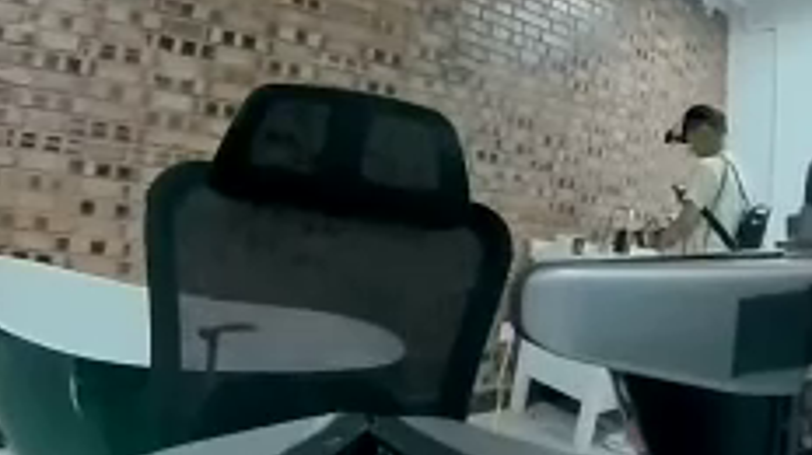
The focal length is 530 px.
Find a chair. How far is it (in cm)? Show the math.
Position in the image: (323, 264)
Opposite edges: (148, 267), (509, 258)
Size in pixels = √((509 - 148)² + (267 - 258)²) = 361 px
Real size ≈ 50.5 cm
Depth = focal length × real size / size in pixels = 530 × 50.5 / 361 = 74.1 cm
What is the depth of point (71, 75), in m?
1.452
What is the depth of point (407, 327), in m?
0.713
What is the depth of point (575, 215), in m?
2.480
